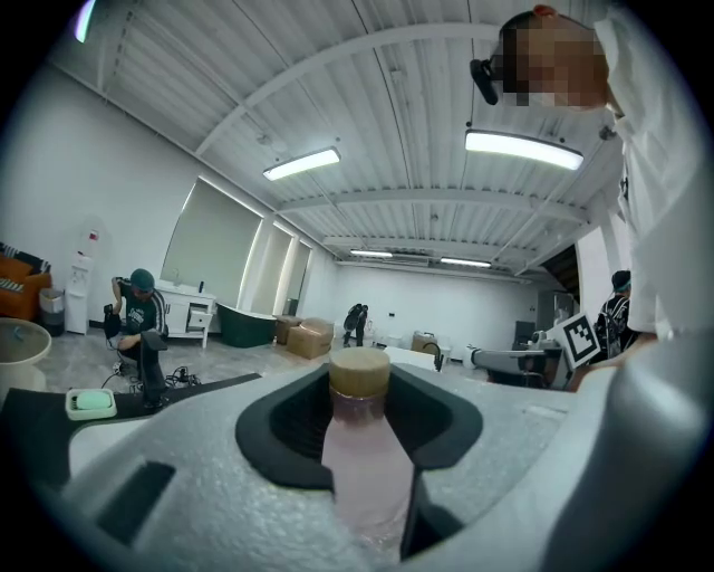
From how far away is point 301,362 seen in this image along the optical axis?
2.64 metres

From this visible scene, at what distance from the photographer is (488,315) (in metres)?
4.16

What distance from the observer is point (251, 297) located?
3.16m

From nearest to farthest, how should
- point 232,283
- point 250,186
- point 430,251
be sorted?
point 250,186 < point 232,283 < point 430,251

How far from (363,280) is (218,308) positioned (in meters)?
4.20

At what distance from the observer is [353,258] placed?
5732 mm

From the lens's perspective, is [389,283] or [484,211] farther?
[389,283]

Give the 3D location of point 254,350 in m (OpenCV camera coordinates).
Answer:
(-1.787, 1.205, 2.563)

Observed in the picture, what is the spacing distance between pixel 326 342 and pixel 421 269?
10.903ft

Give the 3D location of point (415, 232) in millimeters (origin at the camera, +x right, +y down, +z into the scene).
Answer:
(1297, -1079, 3570)

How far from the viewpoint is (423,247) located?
148.85 inches

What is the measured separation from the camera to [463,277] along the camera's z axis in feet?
15.05

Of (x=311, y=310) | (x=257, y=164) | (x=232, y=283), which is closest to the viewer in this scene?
(x=257, y=164)

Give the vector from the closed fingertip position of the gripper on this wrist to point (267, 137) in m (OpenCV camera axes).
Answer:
(-0.943, -1.543, 1.200)

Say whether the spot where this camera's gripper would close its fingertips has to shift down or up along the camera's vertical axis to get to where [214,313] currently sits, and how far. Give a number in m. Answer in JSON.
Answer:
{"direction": "down", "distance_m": 0.501}

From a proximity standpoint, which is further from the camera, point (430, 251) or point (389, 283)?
point (389, 283)

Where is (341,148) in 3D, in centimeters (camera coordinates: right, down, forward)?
(-19.0, -164.8, 176.3)

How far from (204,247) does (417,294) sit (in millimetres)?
5334

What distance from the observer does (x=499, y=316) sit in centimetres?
402.0

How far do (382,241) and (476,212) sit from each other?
2279mm

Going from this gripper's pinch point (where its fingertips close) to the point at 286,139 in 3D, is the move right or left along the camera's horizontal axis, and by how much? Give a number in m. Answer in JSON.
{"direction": "left", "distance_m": 0.903}

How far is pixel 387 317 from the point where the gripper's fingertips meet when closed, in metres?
5.31

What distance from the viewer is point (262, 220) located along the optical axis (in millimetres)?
3297

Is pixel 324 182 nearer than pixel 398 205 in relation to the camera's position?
Yes

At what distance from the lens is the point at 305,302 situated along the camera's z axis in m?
4.99

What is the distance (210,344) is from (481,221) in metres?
5.05

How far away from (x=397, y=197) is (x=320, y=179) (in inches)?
49.09
